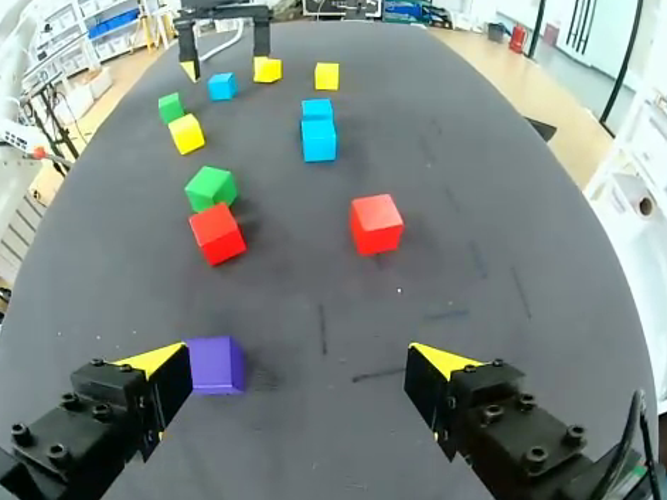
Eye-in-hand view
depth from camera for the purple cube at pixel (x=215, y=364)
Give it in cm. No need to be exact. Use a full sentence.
The purple cube at pixel (x=215, y=364) lies at roughly 15cm from the camera.

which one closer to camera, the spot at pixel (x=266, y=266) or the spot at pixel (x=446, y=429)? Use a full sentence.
Comparing the spot at pixel (x=266, y=266) and the spot at pixel (x=446, y=429), the smaller distance from the camera belongs to the spot at pixel (x=446, y=429).

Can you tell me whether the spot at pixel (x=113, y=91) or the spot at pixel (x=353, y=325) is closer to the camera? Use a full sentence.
Comparing the spot at pixel (x=113, y=91) with the spot at pixel (x=353, y=325), the nearer to the camera is the spot at pixel (x=353, y=325).

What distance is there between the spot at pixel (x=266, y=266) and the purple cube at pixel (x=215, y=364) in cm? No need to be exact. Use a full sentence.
From the spot at pixel (x=266, y=266) to the purple cube at pixel (x=215, y=364) it is 9cm.

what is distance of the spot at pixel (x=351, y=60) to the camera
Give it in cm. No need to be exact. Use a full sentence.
The camera is separated from the spot at pixel (x=351, y=60) by 44cm.

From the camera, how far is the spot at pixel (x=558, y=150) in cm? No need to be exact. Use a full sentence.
The spot at pixel (x=558, y=150) sits 158cm from the camera.

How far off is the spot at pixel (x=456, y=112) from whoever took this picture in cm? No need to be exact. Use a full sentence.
The spot at pixel (x=456, y=112) has a depth from the camera of 35cm.

